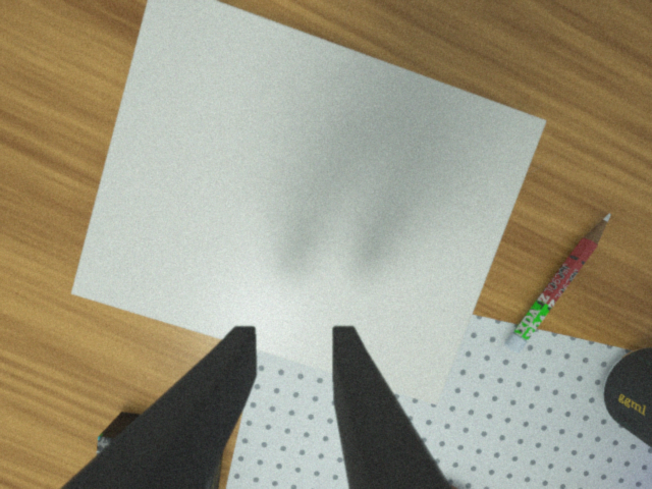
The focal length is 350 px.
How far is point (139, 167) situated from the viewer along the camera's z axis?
0.174 meters

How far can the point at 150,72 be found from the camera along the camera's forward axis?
16.9 centimetres

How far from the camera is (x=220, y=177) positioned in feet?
0.575

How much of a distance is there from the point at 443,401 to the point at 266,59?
21.5 centimetres

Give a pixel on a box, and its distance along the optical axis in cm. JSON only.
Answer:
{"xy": [301, 194], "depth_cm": 17.7}

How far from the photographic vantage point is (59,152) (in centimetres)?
19.3

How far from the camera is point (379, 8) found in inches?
7.43

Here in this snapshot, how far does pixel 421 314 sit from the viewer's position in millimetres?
186

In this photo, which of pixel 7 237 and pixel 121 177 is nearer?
pixel 121 177

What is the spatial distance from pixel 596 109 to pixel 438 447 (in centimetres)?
21.9

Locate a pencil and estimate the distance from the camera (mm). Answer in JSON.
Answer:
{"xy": [555, 287], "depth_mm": 200}

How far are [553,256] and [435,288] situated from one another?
8.1 centimetres

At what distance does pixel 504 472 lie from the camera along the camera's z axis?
22.1cm

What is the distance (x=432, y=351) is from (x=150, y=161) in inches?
6.88

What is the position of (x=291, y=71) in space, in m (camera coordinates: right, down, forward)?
(-0.017, -0.084, 0.170)

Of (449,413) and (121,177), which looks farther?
(449,413)

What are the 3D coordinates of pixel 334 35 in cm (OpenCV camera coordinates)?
(0.5, -11.3, 19.0)

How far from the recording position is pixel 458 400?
0.705 feet
